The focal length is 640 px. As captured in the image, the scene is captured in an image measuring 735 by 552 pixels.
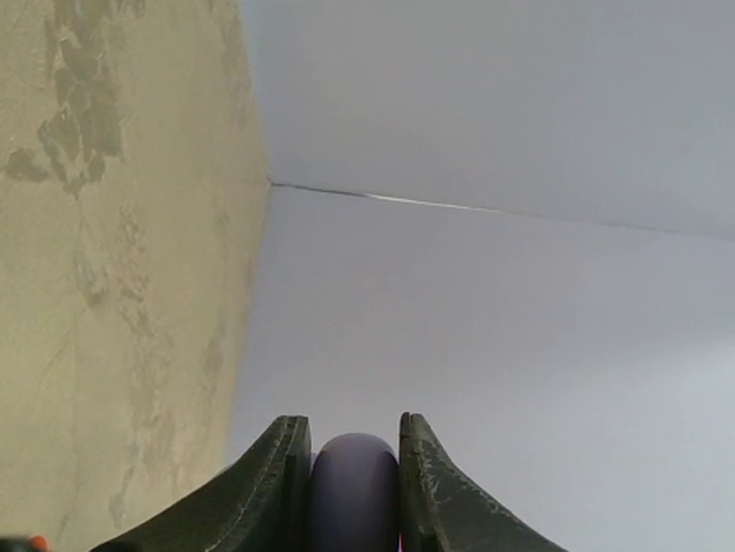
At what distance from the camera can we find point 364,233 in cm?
94.0

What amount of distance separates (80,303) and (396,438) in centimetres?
55.8

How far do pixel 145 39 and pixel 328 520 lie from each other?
352 millimetres

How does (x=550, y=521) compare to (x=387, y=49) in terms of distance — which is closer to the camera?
(x=387, y=49)

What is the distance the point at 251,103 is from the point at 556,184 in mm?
431

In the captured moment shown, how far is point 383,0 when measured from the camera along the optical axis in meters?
0.632

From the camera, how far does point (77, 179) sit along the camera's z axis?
31.6cm

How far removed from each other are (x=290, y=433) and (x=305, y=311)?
0.762 metres

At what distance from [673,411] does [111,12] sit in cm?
83.8

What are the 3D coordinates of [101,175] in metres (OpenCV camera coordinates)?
(-0.141, -0.053, 0.344)

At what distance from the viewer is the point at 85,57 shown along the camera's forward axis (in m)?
0.313

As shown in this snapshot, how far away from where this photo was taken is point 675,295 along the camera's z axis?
3.064ft

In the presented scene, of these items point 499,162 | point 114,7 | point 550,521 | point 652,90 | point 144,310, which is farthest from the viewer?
point 499,162

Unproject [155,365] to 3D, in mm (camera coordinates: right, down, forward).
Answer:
(-157, 67, 470)

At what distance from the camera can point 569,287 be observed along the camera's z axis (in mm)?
926

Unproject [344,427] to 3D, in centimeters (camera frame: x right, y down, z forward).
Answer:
(-2.9, 19.8, 81.9)

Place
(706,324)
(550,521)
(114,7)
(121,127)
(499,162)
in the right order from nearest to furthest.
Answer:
(114,7) → (121,127) → (550,521) → (499,162) → (706,324)

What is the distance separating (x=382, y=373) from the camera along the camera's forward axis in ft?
2.796

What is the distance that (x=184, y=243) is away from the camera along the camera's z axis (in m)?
0.516

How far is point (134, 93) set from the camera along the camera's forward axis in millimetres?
379

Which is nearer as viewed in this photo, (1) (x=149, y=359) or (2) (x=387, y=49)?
(1) (x=149, y=359)

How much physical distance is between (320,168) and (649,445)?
0.598 metres

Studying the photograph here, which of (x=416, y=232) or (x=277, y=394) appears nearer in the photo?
(x=277, y=394)
